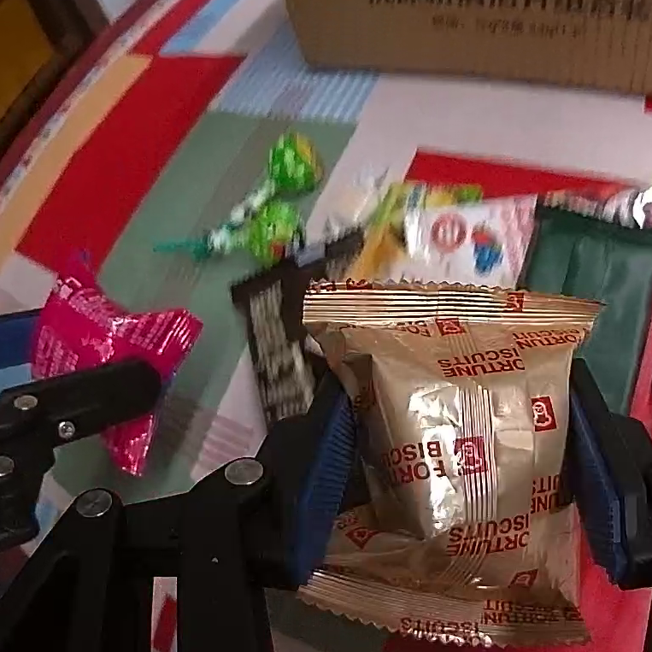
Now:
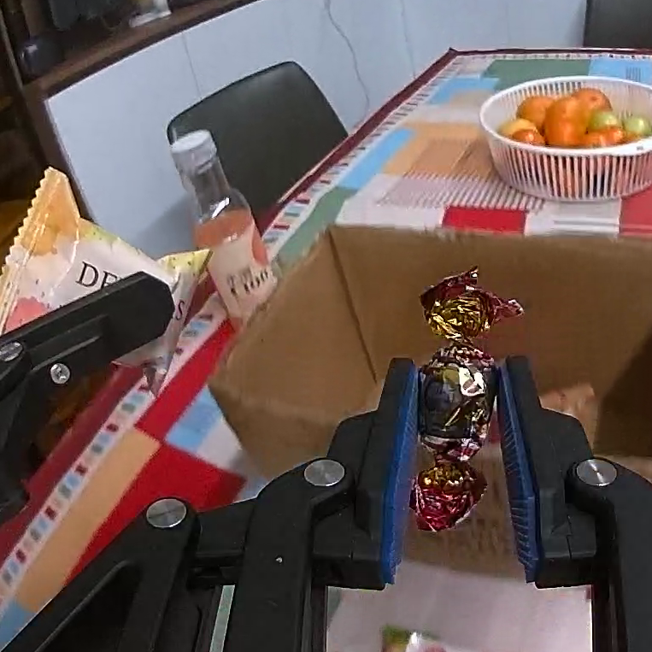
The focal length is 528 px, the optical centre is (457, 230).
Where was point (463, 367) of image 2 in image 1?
moved
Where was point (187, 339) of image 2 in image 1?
out of view
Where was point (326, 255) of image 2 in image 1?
out of view
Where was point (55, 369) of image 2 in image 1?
on the gripper
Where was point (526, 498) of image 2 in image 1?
on the gripper
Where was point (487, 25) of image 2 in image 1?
out of view
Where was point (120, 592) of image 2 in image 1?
on the gripper
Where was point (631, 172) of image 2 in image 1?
out of view
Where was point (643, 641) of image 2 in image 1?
on the gripper
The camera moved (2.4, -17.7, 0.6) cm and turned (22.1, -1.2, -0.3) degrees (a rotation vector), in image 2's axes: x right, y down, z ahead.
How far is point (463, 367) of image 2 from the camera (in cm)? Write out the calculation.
Same point in image 1: it moved, so can't triangulate
Estimated depth ≈ 11.2 cm
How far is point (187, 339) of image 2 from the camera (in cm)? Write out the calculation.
Same point in image 1: out of view, so can't triangulate
Estimated depth ≈ 48.1 cm
